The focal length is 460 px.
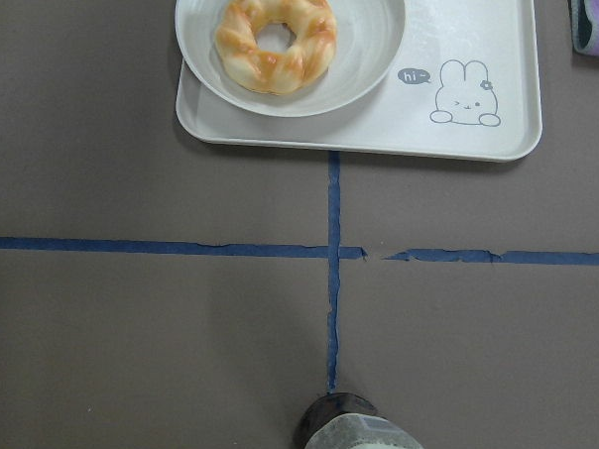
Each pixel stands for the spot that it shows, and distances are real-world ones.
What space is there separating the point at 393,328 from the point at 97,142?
0.293 meters

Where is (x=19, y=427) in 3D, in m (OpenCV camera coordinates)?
(-0.210, 0.153, 0.341)

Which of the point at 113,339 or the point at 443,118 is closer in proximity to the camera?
the point at 113,339

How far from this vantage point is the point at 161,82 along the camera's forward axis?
412mm

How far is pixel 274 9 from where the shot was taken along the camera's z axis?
1.300 feet

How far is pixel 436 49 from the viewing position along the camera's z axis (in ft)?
1.375

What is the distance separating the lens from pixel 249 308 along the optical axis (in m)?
0.363

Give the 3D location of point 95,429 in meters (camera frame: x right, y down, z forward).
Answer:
(-0.152, 0.153, 0.341)

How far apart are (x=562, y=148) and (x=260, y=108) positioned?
260 mm

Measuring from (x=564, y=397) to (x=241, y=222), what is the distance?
0.924ft

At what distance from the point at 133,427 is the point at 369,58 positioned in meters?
0.357

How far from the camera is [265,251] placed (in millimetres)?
374

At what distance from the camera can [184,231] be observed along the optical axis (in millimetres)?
378

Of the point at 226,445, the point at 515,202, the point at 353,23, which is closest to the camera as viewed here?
the point at 226,445

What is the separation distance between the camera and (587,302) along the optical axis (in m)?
0.365

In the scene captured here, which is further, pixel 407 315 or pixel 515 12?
pixel 515 12

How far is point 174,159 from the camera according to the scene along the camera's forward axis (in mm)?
394

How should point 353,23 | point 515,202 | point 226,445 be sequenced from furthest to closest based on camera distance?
point 353,23 → point 515,202 → point 226,445

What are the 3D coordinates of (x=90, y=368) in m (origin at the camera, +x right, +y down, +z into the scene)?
(-0.160, 0.110, 0.352)

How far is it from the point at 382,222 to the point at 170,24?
0.879 feet

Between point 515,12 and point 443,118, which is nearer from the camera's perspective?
point 443,118

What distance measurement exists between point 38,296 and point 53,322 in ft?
0.082

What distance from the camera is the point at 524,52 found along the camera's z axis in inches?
16.46
